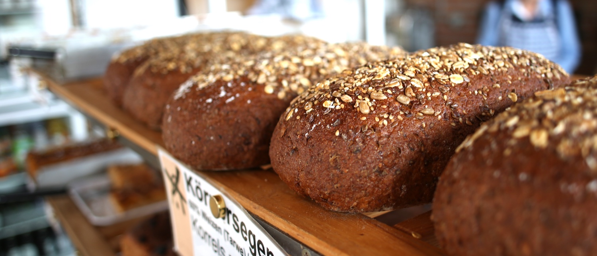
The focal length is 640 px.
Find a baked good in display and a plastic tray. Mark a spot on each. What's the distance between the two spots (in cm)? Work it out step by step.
Baked good in display: pixel (398, 123), depth ≈ 43.5 cm
Plastic tray: pixel (102, 204), depth ≈ 100.4 cm
Gap across the image ≈ 39.6 cm
Depth gap = 100.4 − 43.5 = 56.9 cm
Total distance = √(gap across the image² + depth gap²) = √(39.6² + 56.9²) = 69.3 cm
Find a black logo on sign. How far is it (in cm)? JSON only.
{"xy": [176, 190], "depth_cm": 59.1}
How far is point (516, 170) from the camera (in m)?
0.349
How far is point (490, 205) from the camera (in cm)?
35.2
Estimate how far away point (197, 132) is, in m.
0.534
